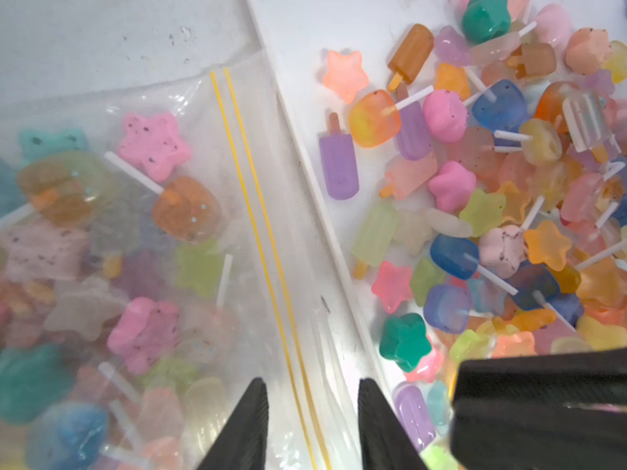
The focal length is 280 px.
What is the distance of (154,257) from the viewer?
107 mm

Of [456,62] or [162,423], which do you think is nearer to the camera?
[162,423]

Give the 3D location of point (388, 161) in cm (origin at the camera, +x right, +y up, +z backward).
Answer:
(3.6, 3.3, -13.5)

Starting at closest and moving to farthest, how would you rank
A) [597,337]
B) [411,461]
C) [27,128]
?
[411,461] → [27,128] → [597,337]

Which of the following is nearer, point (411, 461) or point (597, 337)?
point (411, 461)

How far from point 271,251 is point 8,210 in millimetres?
87

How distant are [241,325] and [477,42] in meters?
0.171

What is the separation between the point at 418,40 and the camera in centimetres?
13.6

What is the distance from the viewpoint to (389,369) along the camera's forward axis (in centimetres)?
13.5

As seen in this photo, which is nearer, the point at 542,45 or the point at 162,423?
the point at 162,423

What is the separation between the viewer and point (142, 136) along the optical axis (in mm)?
106

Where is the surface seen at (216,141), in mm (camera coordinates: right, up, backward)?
(-40, 36, -120)

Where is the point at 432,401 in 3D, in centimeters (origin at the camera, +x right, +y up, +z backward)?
(5.7, -7.4, -13.6)

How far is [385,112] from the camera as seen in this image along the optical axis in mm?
127

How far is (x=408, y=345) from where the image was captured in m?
0.122

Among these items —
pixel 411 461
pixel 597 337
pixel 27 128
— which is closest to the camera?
pixel 411 461

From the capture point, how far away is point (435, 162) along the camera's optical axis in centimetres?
13.7

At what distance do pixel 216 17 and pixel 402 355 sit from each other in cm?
15.5

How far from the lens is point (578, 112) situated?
0.135 metres

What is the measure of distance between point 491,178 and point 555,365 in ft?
0.302

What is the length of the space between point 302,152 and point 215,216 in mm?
44

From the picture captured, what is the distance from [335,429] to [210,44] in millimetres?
168

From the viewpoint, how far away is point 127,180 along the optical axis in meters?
0.103
